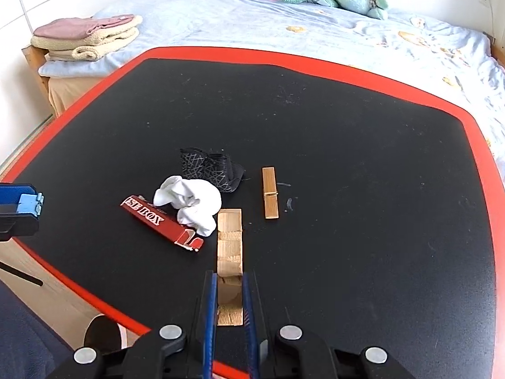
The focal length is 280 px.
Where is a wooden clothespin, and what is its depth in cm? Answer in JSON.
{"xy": [268, 172], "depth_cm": 28.1}
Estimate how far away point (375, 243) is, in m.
0.232
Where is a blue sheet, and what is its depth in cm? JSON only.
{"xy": [441, 58], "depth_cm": 66.6}
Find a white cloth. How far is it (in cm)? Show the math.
Location: (198, 201)
Edges: (178, 222), (202, 180)
Size in the image = sqrt((202 - 178)^2 + (222 - 180)^2) = 48 px
Physical size: about 4.3 cm
Distance from the camera = focal length * physical size / size in the image = 280 * 4.3 / 48 = 25.1 cm
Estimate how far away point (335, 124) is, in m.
0.337
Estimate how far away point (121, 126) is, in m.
0.377
